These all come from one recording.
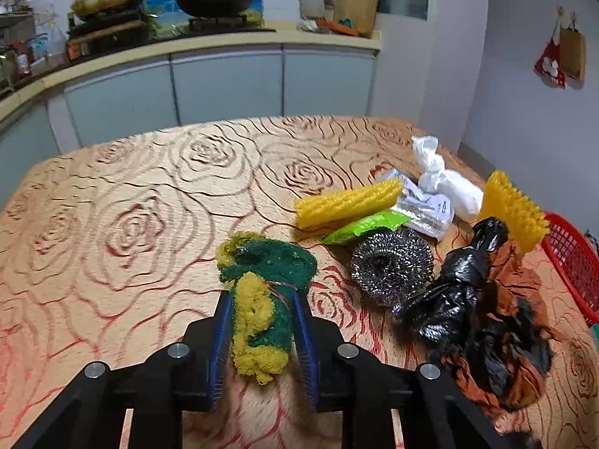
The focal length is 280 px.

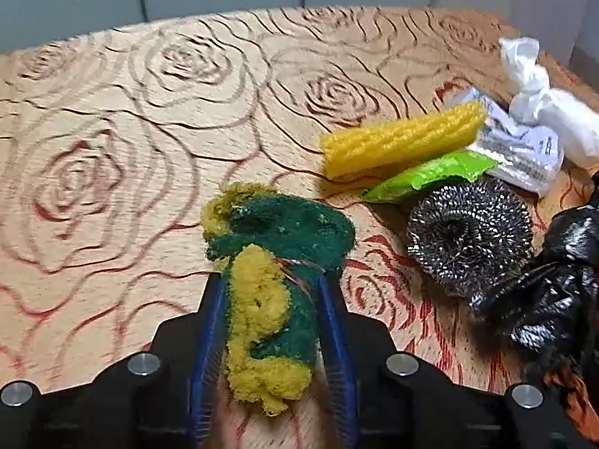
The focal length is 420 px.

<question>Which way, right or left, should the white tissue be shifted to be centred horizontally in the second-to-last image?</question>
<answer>left</answer>
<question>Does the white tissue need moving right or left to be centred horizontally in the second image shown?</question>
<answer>left</answer>
